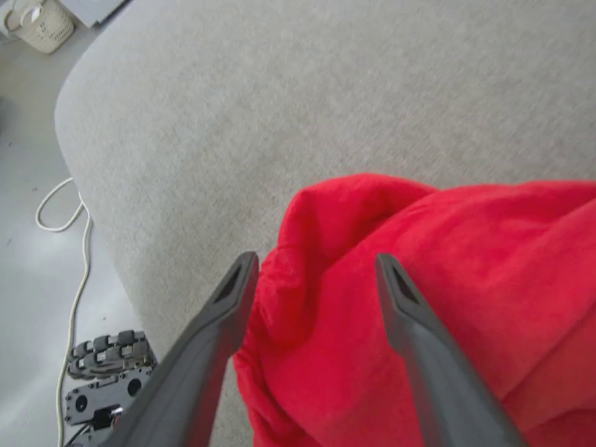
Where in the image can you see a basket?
(46,25)

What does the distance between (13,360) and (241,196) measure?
35.22 inches

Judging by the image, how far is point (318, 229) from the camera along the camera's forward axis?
0.497 ft

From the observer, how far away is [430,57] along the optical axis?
18.2 centimetres

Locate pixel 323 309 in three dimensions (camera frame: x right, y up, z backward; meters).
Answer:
(0.011, -0.038, -0.135)

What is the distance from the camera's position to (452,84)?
170mm

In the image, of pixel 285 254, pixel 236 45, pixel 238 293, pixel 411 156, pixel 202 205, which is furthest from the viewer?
pixel 236 45

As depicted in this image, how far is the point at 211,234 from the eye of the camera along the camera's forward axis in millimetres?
208

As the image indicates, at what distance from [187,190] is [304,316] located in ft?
0.459

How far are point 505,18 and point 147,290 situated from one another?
296 mm

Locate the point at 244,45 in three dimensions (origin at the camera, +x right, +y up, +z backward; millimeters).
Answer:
(-44, 142, -246)

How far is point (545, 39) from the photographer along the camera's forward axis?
0.532 ft

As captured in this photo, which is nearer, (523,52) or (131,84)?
(523,52)

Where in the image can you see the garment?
[511,292]

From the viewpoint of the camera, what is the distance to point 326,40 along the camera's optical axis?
21.5cm

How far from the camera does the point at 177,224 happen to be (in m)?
0.226

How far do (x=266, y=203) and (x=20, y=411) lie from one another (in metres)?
0.891

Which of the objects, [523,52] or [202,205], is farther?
[202,205]

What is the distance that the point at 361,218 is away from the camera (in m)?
0.148
